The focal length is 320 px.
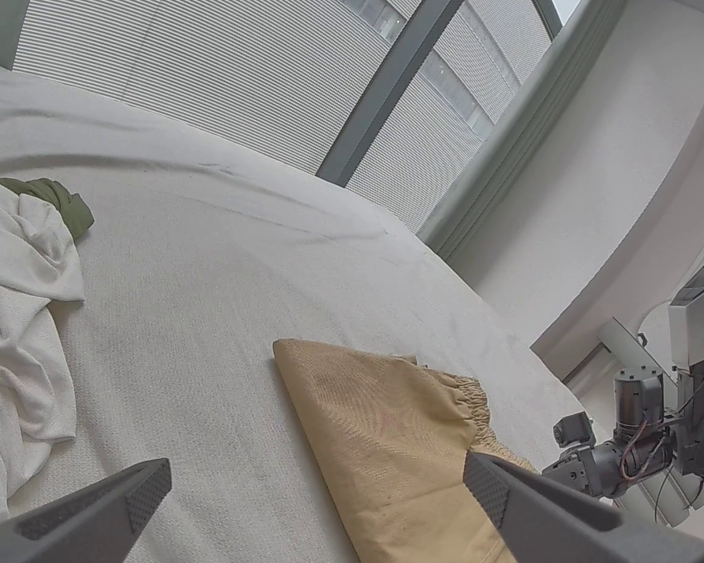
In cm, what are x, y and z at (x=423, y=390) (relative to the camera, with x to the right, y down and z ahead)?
(8.1, 11.9, 33.5)

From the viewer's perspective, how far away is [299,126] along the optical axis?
127.2 cm

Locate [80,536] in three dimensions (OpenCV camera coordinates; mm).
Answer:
(-53, 51, 36)

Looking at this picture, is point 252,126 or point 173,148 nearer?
point 173,148

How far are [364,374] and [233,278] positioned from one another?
0.19m

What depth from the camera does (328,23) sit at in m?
1.05

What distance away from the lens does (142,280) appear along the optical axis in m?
0.26

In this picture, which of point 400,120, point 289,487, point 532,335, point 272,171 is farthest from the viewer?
point 532,335

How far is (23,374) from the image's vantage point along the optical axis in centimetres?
10.9

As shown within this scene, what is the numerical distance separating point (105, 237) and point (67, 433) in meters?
0.22

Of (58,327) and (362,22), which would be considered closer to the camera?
(58,327)

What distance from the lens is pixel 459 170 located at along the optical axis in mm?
1782

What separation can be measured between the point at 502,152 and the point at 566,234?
2.007 feet

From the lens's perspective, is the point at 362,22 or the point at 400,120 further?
the point at 400,120

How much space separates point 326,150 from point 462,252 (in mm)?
1169

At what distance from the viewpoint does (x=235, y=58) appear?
3.157 feet

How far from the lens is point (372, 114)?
1316 mm

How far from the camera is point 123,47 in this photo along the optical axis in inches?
28.35

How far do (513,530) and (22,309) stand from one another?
25.1 cm

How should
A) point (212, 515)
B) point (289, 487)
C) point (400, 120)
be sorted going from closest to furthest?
point (212, 515), point (289, 487), point (400, 120)

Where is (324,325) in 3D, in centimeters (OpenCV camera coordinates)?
(-3.4, 5.5, 39.0)

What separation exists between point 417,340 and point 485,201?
5.501 ft

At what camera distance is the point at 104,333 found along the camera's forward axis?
193 millimetres
